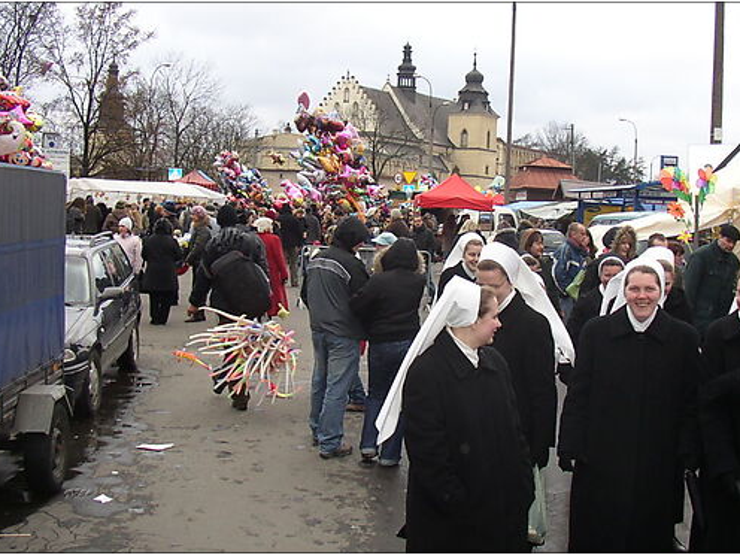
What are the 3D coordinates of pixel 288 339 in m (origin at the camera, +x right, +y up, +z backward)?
(-0.77, -0.58, -8.61)

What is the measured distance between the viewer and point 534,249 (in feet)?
31.8

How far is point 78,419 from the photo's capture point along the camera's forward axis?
879cm

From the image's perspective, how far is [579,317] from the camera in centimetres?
721

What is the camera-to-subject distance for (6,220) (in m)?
5.82

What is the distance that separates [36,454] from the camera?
243 inches

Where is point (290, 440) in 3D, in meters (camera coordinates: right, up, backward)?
(-0.73, -1.49, -8.33)

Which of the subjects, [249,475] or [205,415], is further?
[205,415]

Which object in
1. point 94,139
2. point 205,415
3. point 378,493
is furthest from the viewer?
point 94,139

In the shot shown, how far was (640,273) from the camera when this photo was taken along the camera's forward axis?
4559mm

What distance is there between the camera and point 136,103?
42503 mm

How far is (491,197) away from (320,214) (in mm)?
4462

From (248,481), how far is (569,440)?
3218 millimetres

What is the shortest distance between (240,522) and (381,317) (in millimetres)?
1995

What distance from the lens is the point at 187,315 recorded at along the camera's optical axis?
53.5 ft

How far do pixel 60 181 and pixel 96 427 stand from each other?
2.69 metres

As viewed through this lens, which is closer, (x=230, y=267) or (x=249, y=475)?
(x=249, y=475)

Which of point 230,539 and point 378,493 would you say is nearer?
point 230,539

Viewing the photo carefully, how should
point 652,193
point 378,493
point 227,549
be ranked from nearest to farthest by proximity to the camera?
point 227,549 → point 378,493 → point 652,193

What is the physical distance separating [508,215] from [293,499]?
20.6 m

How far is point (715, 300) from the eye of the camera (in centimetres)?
970

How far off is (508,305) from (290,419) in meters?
4.40

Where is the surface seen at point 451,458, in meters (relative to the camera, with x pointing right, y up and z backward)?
(0.35, -0.78, -3.90)
